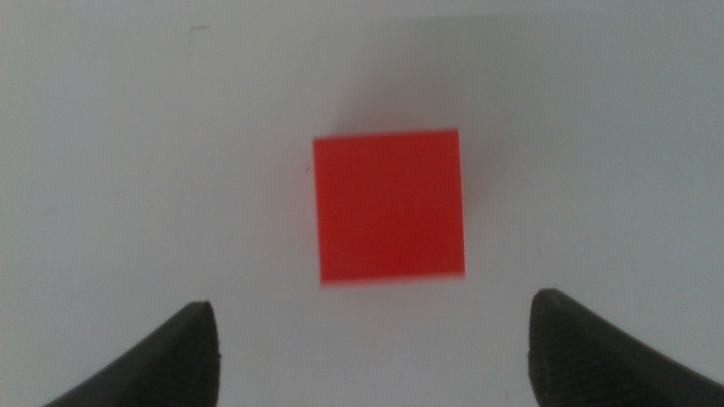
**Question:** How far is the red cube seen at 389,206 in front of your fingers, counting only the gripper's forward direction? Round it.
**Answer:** 6 cm

